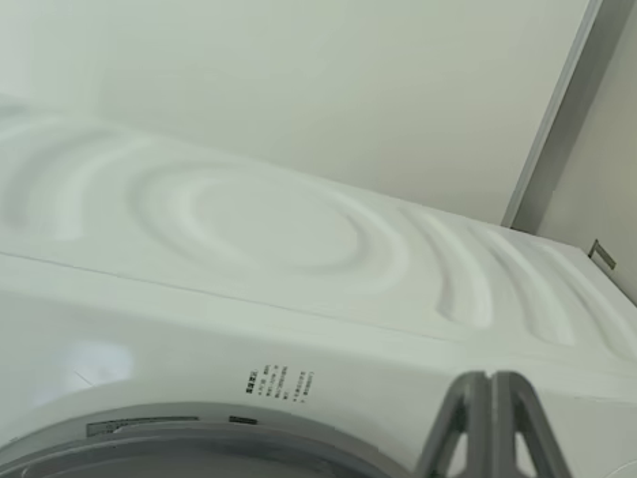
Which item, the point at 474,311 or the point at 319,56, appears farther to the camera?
the point at 319,56

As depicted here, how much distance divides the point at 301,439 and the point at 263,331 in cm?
8.6

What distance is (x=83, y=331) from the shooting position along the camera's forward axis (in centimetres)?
49.6

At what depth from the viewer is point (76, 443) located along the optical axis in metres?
0.501

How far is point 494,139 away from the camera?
3.400 feet

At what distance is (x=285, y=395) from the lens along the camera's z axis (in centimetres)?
50.5

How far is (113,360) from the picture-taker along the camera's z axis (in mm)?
497

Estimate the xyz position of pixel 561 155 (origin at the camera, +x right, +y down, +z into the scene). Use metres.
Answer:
(0.391, -0.141, 1.096)

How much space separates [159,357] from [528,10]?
73.5cm

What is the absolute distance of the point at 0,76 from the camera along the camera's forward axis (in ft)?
3.284

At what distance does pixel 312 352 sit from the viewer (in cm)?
50.4

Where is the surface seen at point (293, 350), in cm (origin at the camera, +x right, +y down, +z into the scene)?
(-2.1, 8.2, 50.4)

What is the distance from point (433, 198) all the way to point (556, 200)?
0.226 meters

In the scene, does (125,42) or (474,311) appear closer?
(474,311)

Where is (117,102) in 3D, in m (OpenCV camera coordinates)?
(-0.260, -0.172, 1.019)

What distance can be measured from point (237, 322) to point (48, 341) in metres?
0.124

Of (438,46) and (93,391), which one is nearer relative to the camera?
(93,391)

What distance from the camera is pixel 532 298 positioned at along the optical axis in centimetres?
66.3

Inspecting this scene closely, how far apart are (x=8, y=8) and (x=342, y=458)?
74.6cm

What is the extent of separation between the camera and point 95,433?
0.502 meters
